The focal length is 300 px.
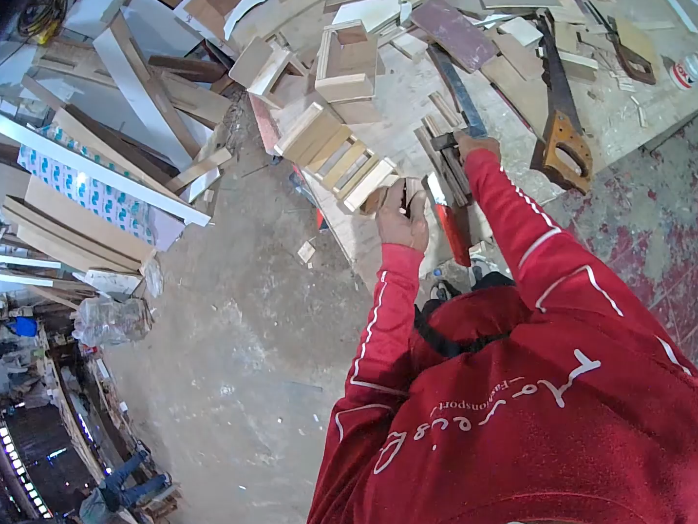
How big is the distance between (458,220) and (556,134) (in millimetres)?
272

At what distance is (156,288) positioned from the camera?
6.348ft

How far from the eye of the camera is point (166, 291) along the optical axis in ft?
6.368

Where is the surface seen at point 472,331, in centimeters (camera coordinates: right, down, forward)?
(17.5, 10.0, 39.8)

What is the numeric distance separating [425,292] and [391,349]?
91.5 cm

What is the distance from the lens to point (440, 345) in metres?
0.417

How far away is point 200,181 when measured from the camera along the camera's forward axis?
1698 mm

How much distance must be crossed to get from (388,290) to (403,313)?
0.039 metres

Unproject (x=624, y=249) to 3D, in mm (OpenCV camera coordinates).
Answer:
(1157, -70, 870)

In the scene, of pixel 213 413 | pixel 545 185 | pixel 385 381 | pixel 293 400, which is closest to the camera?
pixel 385 381

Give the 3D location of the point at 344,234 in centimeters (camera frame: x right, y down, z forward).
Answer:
(-0.9, -5.8, 64.1)

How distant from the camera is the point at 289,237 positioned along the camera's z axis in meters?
1.554

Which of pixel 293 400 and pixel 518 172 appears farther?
pixel 293 400

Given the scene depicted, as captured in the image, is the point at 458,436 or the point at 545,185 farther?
the point at 545,185

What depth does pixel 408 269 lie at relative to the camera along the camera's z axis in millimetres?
411

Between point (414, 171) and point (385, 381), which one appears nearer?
point (385, 381)

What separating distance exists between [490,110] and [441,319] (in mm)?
441

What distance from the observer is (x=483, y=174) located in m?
0.407

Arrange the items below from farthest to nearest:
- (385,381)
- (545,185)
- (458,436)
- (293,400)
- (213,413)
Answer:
1. (213,413)
2. (293,400)
3. (545,185)
4. (385,381)
5. (458,436)

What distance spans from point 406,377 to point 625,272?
3.941 ft

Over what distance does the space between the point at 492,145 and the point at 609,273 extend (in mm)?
306

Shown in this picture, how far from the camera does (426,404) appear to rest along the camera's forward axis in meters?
0.277

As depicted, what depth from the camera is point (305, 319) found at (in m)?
1.528
